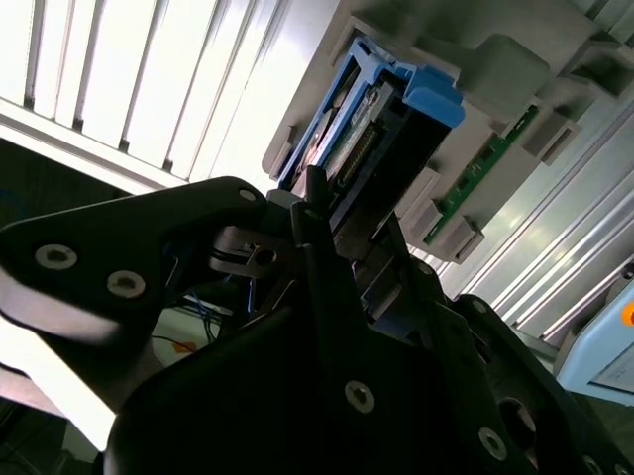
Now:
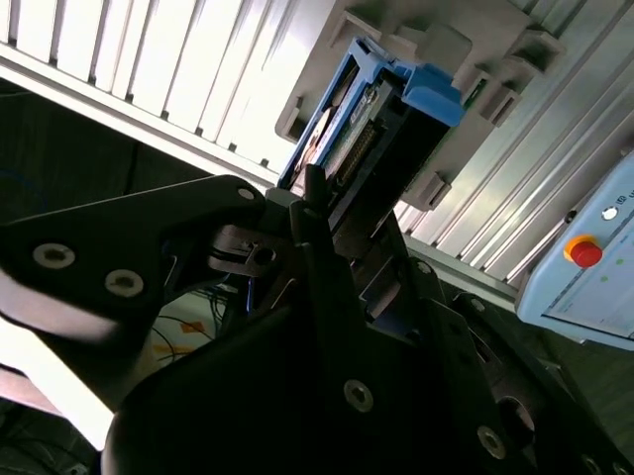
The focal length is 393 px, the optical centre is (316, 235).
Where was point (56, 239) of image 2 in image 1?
on the gripper
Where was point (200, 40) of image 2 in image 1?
[165, 53]
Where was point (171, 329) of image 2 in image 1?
[164, 349]
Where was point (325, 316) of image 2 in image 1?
on the gripper
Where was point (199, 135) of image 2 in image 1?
[168, 170]
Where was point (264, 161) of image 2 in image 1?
hidden
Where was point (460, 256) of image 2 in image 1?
hidden
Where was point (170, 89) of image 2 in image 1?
[130, 115]
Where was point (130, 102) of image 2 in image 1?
[80, 130]
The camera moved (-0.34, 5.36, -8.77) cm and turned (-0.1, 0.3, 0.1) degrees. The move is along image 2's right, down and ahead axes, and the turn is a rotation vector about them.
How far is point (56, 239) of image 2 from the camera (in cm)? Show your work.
In image 1: it moves with the camera, so can't triangulate
Depth ≈ 7.2 cm
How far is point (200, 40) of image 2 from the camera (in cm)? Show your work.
In image 1: (165, 53)
Lens distortion: small
Without the rotation = (165, 53) rotated by (0.1, -0.3, -0.1) degrees = (162, 52)
Parallax in x = 162 - 200 = -38 px
Pixels from centre = 162 - 316 = -154 px
Depth = (focal length × move right - pixels from centre × move ahead) / parallax = (393 × (-0.34) - (-154) × (-8.77)) / (-38) = (-133.62 - 1350.58) / (-38) = -1484.2 / (-38) = 39.1 cm
